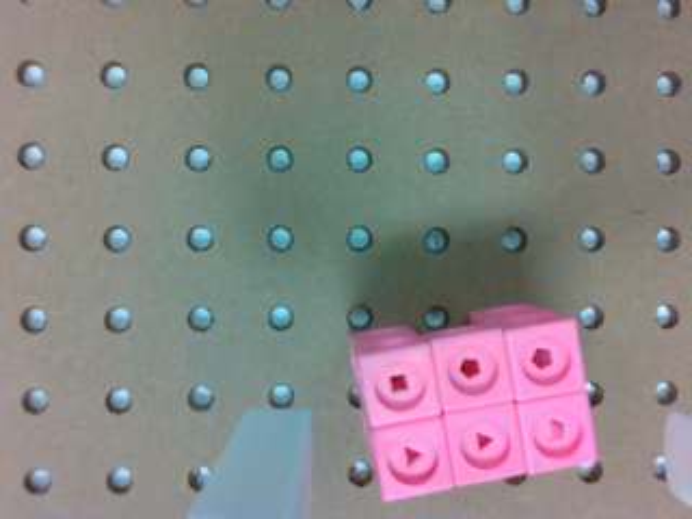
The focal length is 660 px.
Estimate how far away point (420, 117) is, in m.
0.21
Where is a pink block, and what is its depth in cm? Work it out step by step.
Pixel: (483, 437)
Edge pixels: (479, 410), (491, 478)
Span in the image = √((491 − 479)² + (478 − 410)²) = 69 px
True span ≈ 1.8 cm
Distance from the camera = focal length × true span / span in the image = 660 × 1.8 / 69 = 17.2 cm
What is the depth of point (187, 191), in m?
0.21
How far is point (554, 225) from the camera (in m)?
0.22
